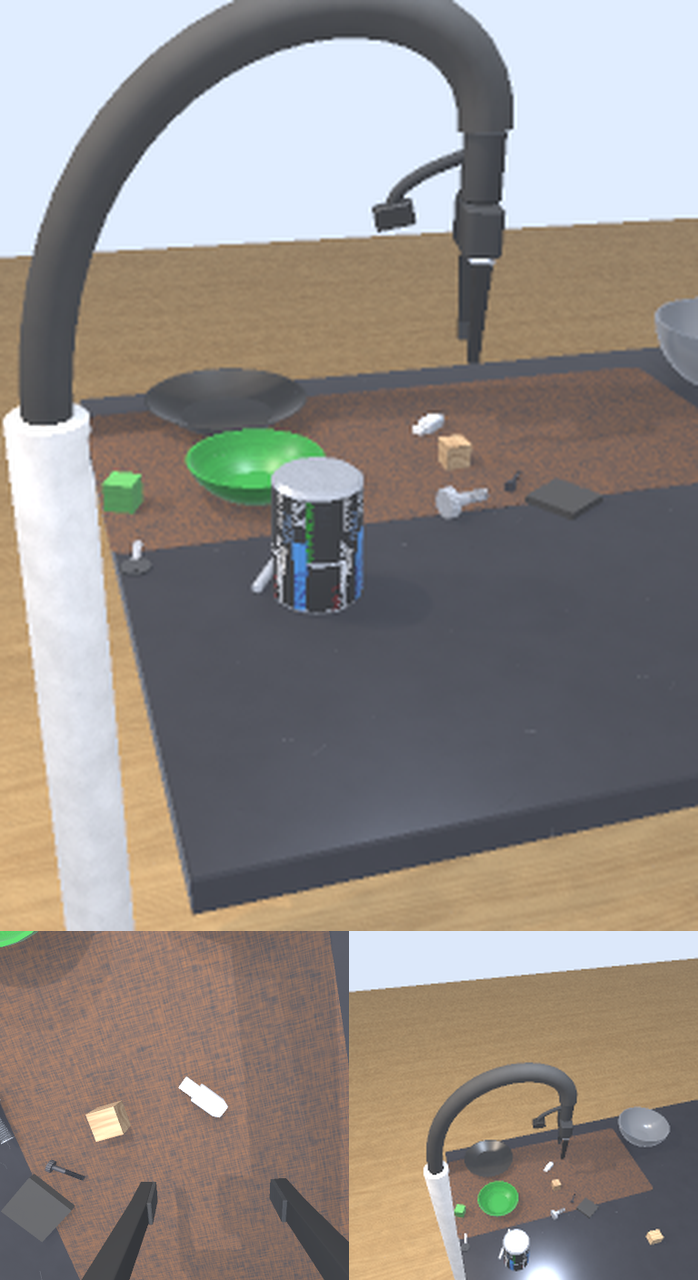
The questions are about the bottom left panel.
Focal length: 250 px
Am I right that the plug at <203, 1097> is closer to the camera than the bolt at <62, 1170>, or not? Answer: Yep.
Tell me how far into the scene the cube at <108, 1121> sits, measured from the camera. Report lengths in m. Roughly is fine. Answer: 0.22m.
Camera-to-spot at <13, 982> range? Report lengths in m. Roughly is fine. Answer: 0.22m.
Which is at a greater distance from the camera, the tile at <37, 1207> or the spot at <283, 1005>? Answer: The tile at <37, 1207>.
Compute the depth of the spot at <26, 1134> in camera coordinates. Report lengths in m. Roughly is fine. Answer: 0.25m.
